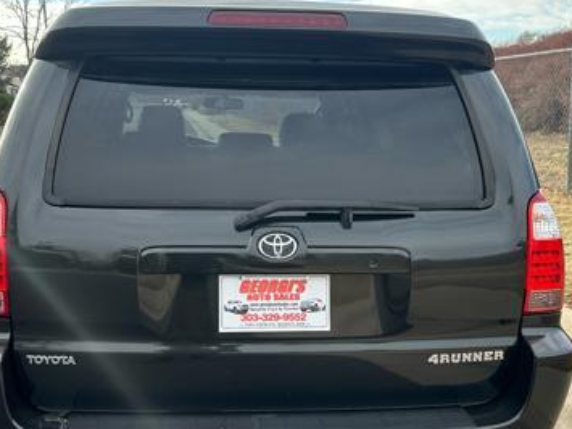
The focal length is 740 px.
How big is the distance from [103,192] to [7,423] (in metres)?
0.75

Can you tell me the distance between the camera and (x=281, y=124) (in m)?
2.34

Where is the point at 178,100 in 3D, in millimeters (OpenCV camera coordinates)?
(-339, -355, 2325)

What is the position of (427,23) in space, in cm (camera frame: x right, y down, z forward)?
(44, -59, 235)

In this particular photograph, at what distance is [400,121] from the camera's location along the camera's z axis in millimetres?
2354

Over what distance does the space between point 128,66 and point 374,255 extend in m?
0.95

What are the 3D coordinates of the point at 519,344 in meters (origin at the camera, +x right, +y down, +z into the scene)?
(0.73, 0.41, 2.35)

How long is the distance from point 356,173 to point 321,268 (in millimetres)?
328

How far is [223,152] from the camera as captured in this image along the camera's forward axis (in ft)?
7.44

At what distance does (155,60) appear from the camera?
2.28 metres

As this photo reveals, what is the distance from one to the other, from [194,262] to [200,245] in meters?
0.05

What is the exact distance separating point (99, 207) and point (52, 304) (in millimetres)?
318

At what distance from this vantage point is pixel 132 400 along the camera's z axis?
7.22 feet

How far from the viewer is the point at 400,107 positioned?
237 centimetres

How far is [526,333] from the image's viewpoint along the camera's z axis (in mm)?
2351

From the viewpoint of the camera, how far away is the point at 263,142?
7.56 feet

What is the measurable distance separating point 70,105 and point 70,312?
2.06ft

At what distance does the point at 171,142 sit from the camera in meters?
2.27
